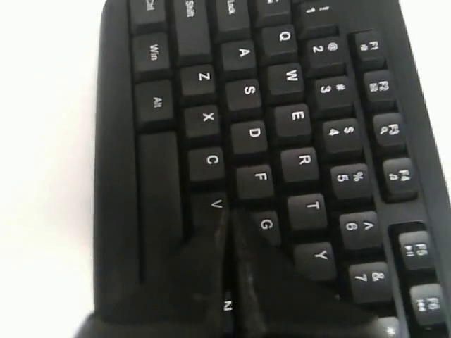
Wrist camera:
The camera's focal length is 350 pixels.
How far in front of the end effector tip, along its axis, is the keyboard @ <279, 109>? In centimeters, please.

4.5 centimeters

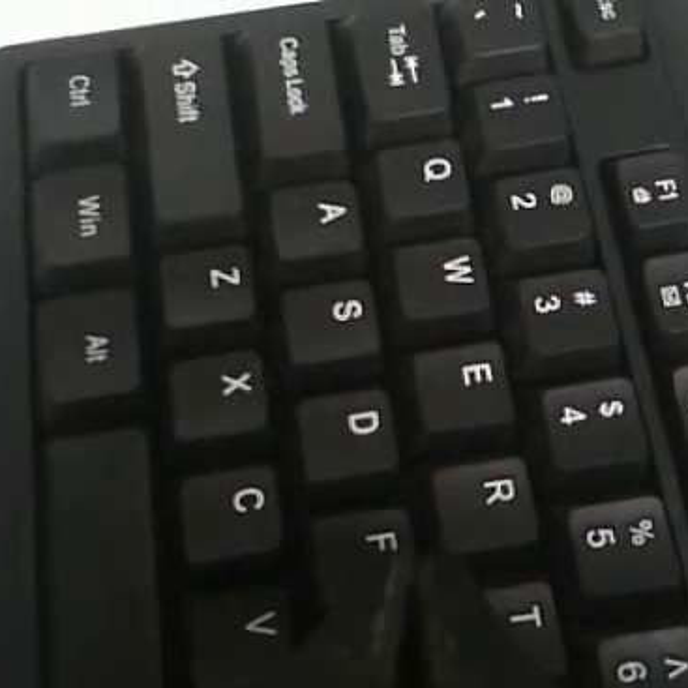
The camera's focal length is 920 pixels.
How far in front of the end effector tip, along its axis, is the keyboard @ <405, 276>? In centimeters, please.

5.0 centimeters

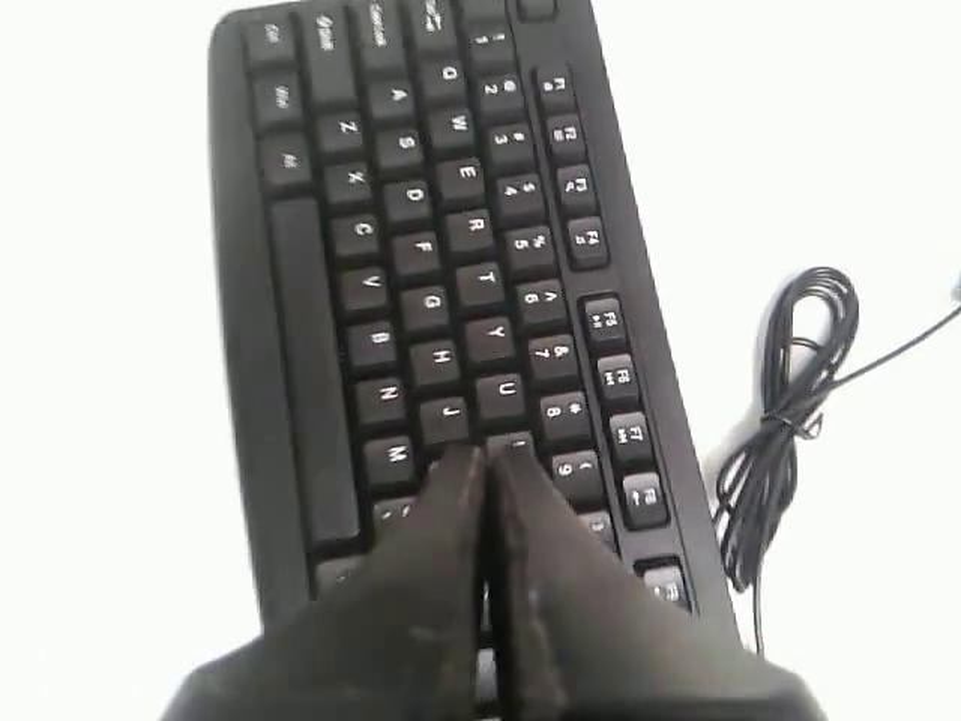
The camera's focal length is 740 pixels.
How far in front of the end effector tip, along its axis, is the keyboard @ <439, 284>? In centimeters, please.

13.8 centimeters

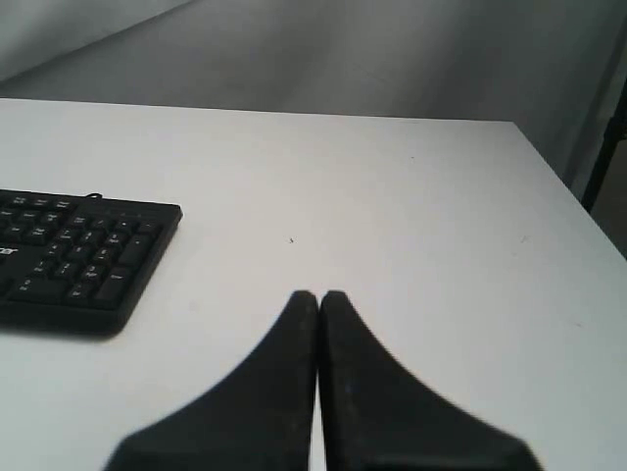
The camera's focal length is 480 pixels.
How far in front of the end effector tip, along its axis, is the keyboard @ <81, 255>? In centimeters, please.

21.5 centimeters

